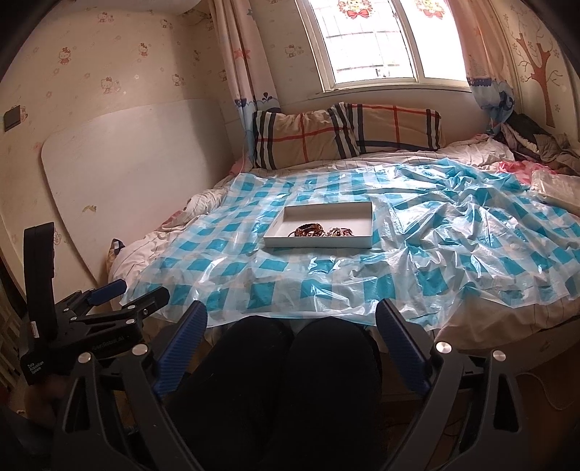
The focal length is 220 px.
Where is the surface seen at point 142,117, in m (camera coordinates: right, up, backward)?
(-0.753, 0.633, -0.806)

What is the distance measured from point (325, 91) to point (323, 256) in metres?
1.233

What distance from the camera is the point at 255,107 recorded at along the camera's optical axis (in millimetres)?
1247

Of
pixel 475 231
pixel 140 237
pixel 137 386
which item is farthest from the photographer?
pixel 140 237

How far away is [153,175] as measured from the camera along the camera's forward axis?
925 mm

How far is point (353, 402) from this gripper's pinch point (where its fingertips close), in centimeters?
18.4

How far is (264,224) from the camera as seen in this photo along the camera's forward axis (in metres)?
0.753

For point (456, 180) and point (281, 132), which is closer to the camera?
point (456, 180)

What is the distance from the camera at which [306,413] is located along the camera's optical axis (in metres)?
0.205

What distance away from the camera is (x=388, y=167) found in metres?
0.949

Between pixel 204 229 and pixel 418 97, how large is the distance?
1.440 metres

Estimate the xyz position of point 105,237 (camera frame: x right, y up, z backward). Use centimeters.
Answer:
(-74.8, 2.1, -66.8)

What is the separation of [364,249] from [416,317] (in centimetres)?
24.1

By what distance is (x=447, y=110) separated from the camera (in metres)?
0.976

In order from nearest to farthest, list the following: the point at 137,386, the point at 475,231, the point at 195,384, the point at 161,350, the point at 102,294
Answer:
the point at 137,386 → the point at 161,350 → the point at 102,294 → the point at 195,384 → the point at 475,231

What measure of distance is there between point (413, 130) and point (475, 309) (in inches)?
46.61

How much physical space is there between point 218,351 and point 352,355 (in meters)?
0.195

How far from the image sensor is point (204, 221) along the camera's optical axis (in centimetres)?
85.8

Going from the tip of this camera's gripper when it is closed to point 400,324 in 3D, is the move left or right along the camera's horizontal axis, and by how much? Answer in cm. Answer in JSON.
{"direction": "right", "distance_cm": 5.2}

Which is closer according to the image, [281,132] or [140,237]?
[140,237]

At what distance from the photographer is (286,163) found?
4.251 ft

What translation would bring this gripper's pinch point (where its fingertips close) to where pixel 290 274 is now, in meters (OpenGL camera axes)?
(-0.002, -0.029, -0.330)

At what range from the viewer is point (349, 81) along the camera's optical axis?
124.9 cm

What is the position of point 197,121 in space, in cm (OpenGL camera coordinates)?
(-61.3, 79.0, -120.1)

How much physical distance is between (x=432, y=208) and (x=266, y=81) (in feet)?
4.254

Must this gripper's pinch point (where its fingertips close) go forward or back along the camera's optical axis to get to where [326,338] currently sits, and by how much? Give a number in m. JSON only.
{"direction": "forward", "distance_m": 0.159}

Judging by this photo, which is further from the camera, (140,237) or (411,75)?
(411,75)
